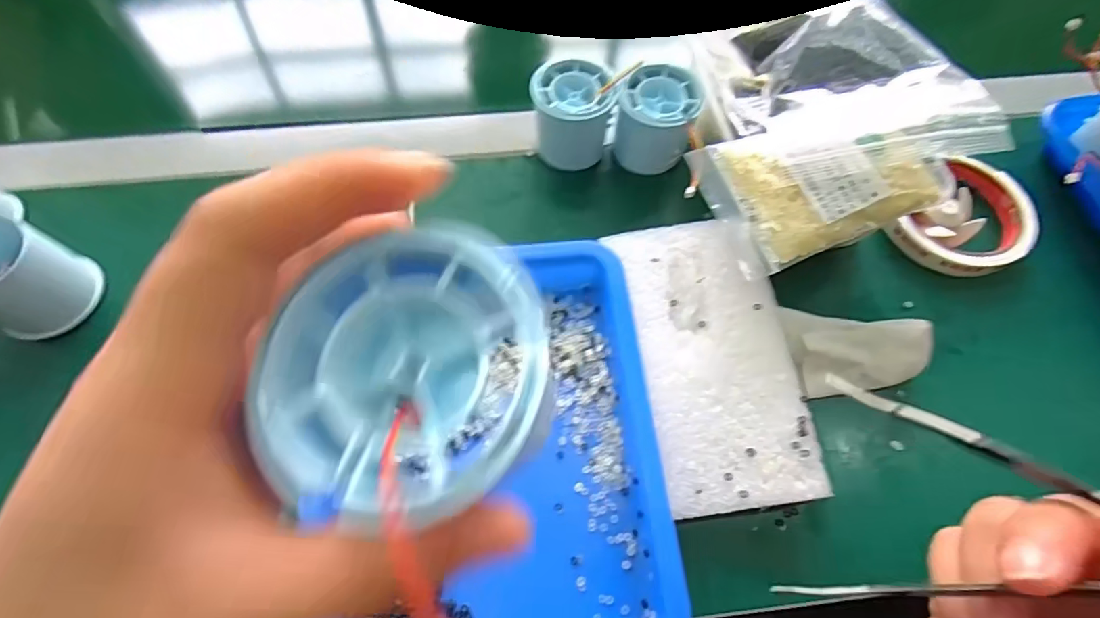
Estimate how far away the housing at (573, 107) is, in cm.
34.7
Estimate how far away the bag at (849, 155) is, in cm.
26.6
